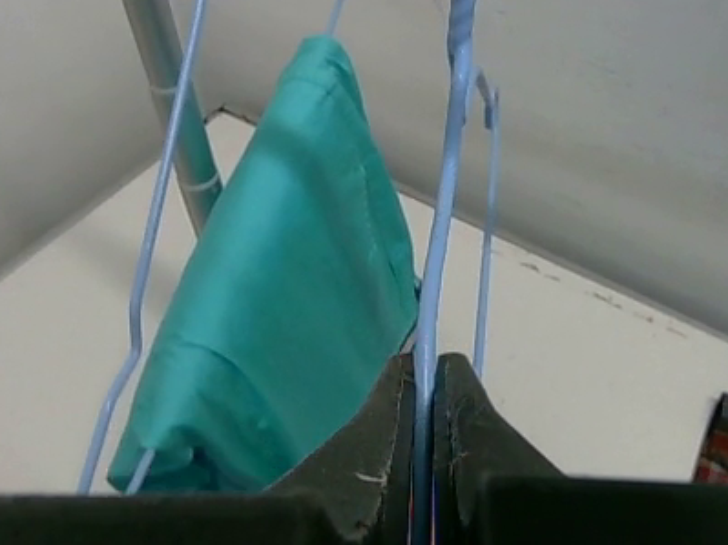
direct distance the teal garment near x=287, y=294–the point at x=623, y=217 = 16.0 in
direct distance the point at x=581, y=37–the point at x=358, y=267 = 11.3 in
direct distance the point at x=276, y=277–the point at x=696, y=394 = 15.8 in
